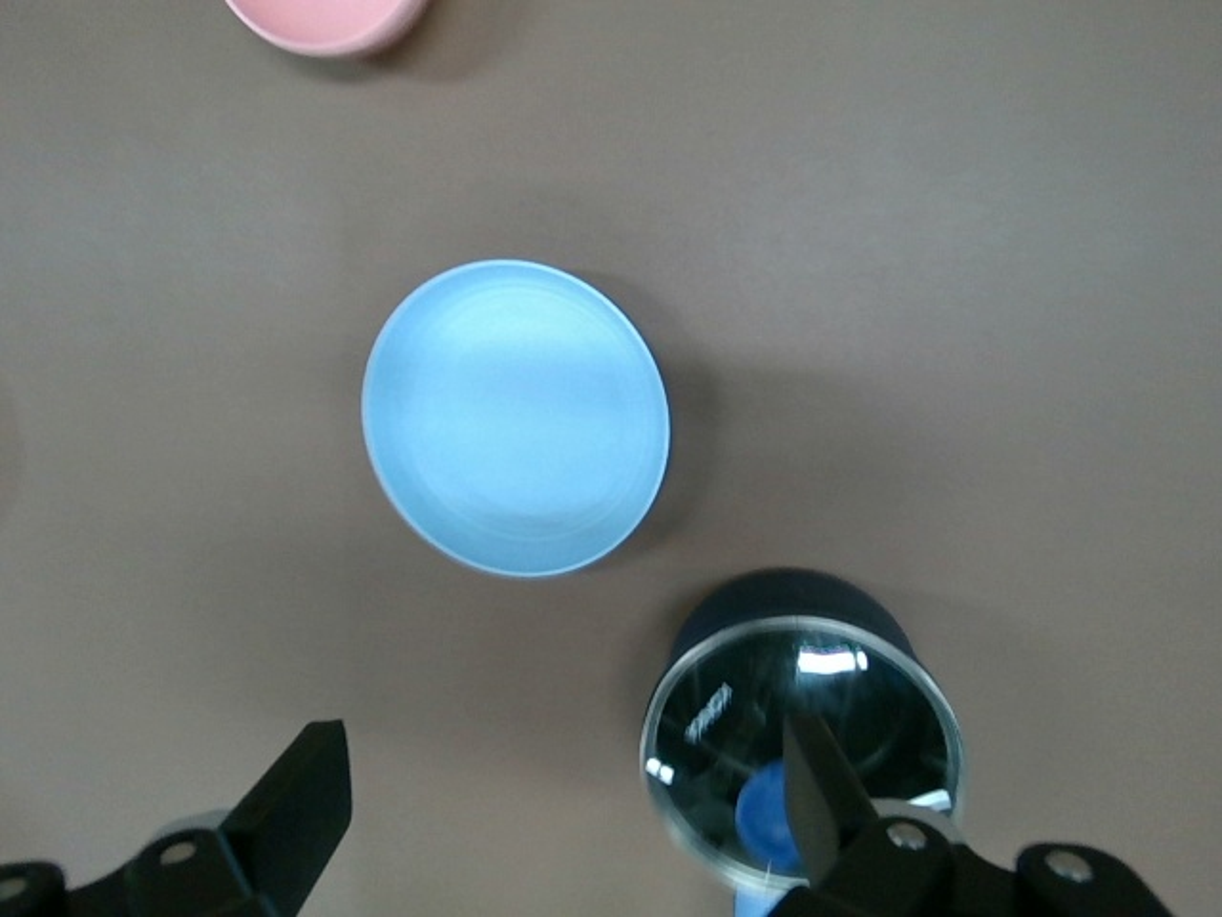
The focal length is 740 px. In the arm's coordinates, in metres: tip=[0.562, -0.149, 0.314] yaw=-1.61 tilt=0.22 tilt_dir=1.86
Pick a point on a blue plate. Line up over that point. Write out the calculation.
Blue plate: at (516, 415)
Spot straight below the gripper: (697, 464)
Offset right in the picture ≈ -0.116 m
Offset up in the picture ≈ 0.030 m
Picture right, in the arm's axes = (cos(yaw), sin(yaw)) = (cos(-1.61), sin(-1.61)) = (-0.039, -0.999)
Picture up, in the arm's axes = (-sin(yaw), cos(yaw)) = (0.999, -0.039)
Move = offset right × picture right + offset up × picture up = -0.116 × (-0.039, -0.999) + 0.030 × (0.999, -0.039) = (0.034, 0.115) m
Target = tip + move = (0.562, -0.149) + (0.034, 0.115) = (0.596, -0.034) m
Length of the move = √(0.034² + 0.115²) = 0.120 m
Lined up before moving (within 0.02 m)? 0.120 ≥ 0.02, so no
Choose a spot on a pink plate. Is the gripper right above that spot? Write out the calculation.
Pink plate: at (298, 33)
Spot straight below the gripper: (697, 464)
Offset right in the picture ≈ -0.232 m
Offset up in the picture ≈ 0.259 m
Picture right, in the arm's axes = (cos(yaw), sin(yaw)) = (cos(-1.61), sin(-1.61)) = (-0.039, -0.999)
Picture up, in the arm's axes = (-sin(yaw), cos(yaw)) = (0.999, -0.039)
Move = offset right × picture right + offset up × picture up = -0.232 × (-0.039, -0.999) + 0.259 × (0.999, -0.039) = (0.268, 0.222) m
Target = tip + move = (0.562, -0.149) + (0.268, 0.222) = (0.830, 0.073) m
Length of the move = √(0.268² + 0.222²) = 0.348 m
Lined up (within 0.02 m)? 0.348 ≥ 0.02, so no
